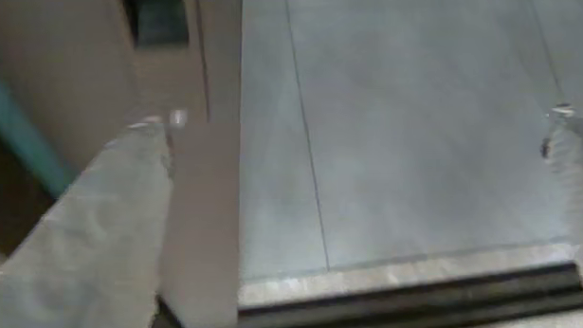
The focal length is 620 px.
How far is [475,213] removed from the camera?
4.162 ft

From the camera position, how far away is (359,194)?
1.26 meters

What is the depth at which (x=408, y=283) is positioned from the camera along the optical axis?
3.892 ft

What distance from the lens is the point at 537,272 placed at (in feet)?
3.99

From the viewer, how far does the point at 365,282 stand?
1199 millimetres

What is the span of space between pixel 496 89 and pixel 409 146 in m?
0.25

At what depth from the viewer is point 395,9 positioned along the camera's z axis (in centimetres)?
141.1

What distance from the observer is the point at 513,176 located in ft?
4.28

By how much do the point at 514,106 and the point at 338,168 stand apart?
1.412ft

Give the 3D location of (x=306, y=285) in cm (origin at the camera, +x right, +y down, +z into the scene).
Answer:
(2.9, 23.5, 119.1)

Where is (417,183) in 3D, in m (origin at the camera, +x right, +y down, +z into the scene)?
(0.262, 0.041, 1.279)

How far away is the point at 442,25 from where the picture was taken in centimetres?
141.2

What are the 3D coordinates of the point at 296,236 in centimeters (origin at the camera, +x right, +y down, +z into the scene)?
(0.9, 14.3, 121.8)

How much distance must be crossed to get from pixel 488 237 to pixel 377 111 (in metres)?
0.35

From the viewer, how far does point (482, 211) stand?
1.27m

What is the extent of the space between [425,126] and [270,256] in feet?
1.43

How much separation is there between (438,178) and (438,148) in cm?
6.8

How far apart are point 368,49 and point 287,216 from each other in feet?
1.39
